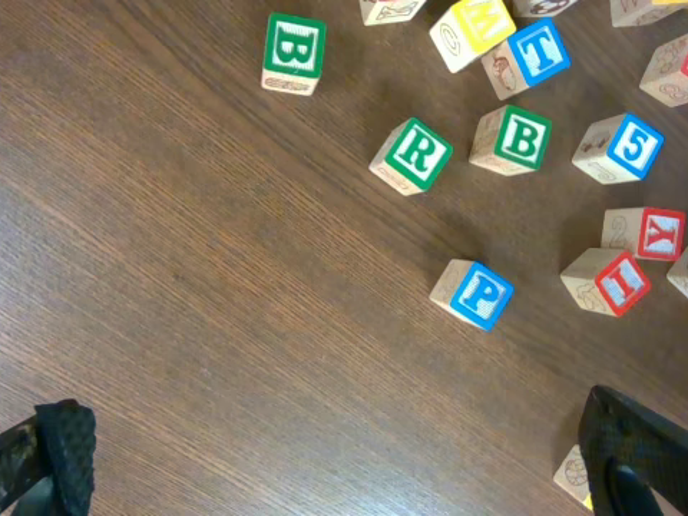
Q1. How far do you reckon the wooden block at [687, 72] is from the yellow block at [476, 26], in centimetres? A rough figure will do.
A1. 14

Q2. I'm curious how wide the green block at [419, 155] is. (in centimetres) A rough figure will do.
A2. 3

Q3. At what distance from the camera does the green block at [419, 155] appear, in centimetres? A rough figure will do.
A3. 25

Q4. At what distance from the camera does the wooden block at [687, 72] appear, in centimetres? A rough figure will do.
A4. 28

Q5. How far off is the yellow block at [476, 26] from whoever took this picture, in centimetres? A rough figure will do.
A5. 26

